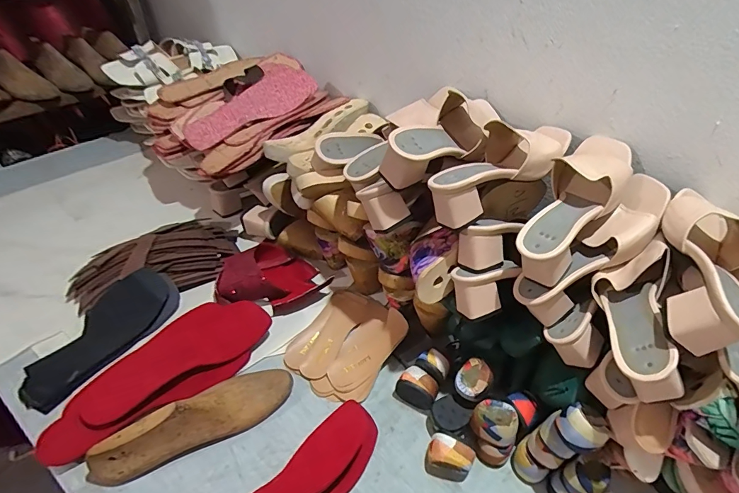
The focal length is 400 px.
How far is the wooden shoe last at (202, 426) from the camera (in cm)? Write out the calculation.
Endpoints: (88, 470), (292, 380)
Real size ≈ 28.9 cm
Apparent size = √((292 − 88)² + (470 − 380)²) = 223 px
Distance from the camera = focal length × real size ÷ apparent size = 400 × 28.9 ÷ 223 = 51.8 cm
